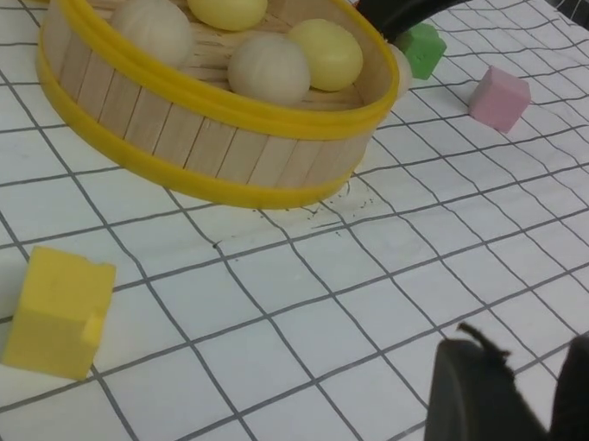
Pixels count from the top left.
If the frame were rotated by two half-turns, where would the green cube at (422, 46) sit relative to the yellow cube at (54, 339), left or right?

Right

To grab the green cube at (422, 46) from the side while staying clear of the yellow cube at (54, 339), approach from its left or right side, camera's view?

Right

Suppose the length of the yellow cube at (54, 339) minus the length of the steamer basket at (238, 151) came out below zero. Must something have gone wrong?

No

